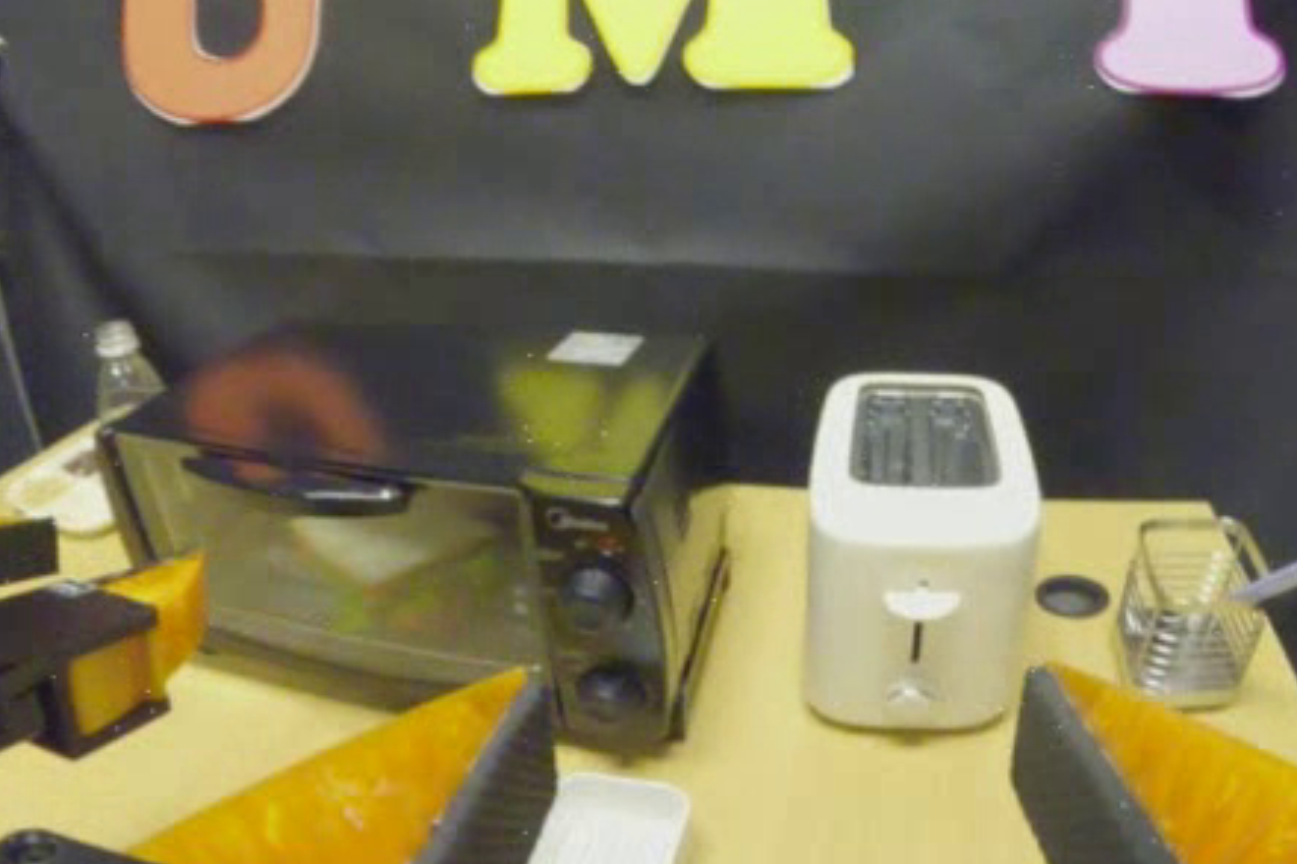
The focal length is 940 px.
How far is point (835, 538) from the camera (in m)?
0.483
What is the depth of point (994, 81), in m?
0.738
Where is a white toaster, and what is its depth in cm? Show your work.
Position in the image: (918, 473)
Edges: (810, 548), (1034, 552)
Size in pixels = √((1034 − 810)² + (552 − 548)²) = 224 px
Physical size ≈ 12.0 cm
Distance from the camera = focal length × physical size ÷ size in pixels = 940 × 12.0 ÷ 224 = 50.4 cm
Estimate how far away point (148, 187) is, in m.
0.902
